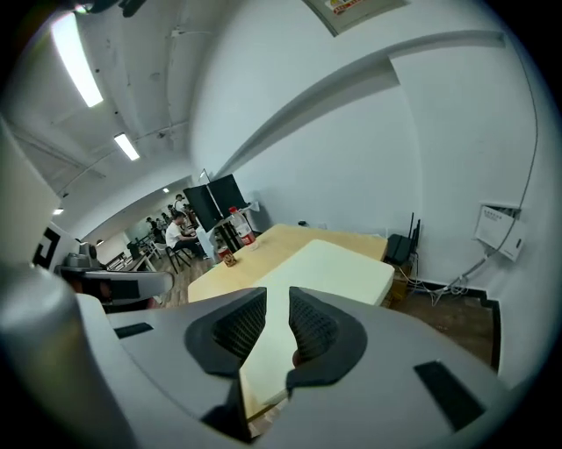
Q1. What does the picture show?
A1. A fisheye view from above a gripper shows a light wooden table with a pale board, a bottle and a can, beside a white wall, with people seated in the background.

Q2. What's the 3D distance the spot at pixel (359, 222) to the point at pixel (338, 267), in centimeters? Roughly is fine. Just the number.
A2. 85

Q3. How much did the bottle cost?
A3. Can't tell from the photo.

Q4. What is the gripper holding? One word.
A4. Nothing

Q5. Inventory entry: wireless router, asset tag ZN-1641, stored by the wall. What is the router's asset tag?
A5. The asset tag is ZN-1641.

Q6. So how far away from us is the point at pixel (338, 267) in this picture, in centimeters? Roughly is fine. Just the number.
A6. 28

